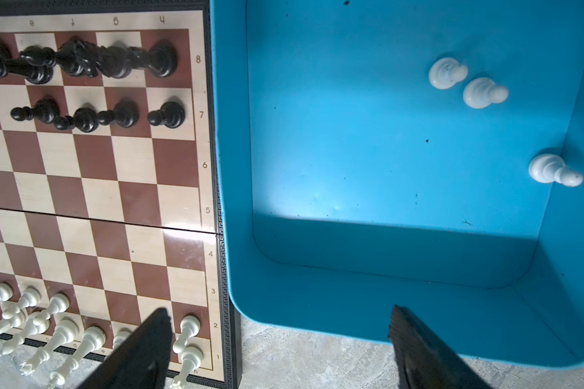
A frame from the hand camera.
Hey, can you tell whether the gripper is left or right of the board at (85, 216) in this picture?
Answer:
Right.
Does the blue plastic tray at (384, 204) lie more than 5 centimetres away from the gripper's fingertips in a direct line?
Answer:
Yes.
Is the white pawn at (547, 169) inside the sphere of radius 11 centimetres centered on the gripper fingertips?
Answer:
No.
